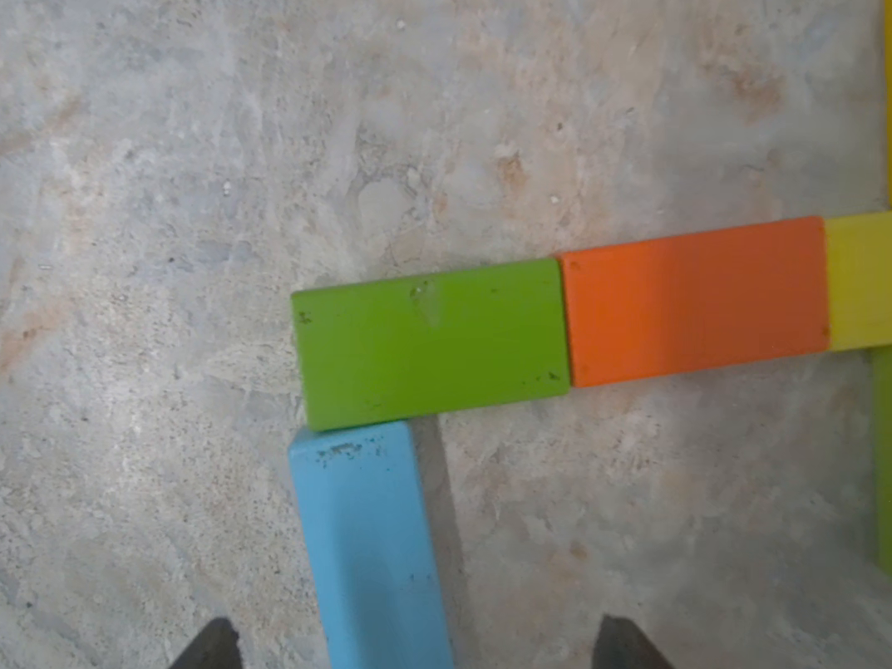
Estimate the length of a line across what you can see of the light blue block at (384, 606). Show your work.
Real size: about 2.9 cm
Opposite edges: (322, 618), (440, 596)
Apparent size = sqrt((440 - 322)^2 + (618 - 596)^2) = 120 px
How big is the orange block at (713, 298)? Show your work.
Real size: about 6.3 cm
Opposite edges: (567, 320), (826, 282)
Apparent size = sqrt((826 - 567)^2 + (320 - 282)^2) = 262 px
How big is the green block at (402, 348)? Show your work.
Real size: about 6.1 cm
Opposite edges: (299, 362), (565, 327)
Apparent size = sqrt((565 - 299)^2 + (362 - 327)^2) = 268 px
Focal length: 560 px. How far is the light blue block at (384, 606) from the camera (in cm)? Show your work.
Depth = focal length * real size / apparent size = 560 * 2.9 / 120 = 13.5 cm
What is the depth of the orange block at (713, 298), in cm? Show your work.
Depth = focal length * real size / apparent size = 560 * 6.3 / 262 = 13.5 cm
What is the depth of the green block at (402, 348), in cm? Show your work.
Depth = focal length * real size / apparent size = 560 * 6.1 / 268 = 12.7 cm
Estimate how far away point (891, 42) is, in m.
0.139
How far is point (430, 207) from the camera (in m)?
0.141
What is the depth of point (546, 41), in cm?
14.0
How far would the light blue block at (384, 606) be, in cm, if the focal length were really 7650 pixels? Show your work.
Depth = focal length * real size / apparent size = 7650 * 2.9 / 120 = 184.9 cm
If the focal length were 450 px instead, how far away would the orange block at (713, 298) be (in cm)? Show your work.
Depth = focal length * real size / apparent size = 450 * 6.3 / 262 = 10.8 cm
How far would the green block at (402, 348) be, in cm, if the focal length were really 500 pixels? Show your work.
Depth = focal length * real size / apparent size = 500 * 6.1 / 268 = 11.4 cm
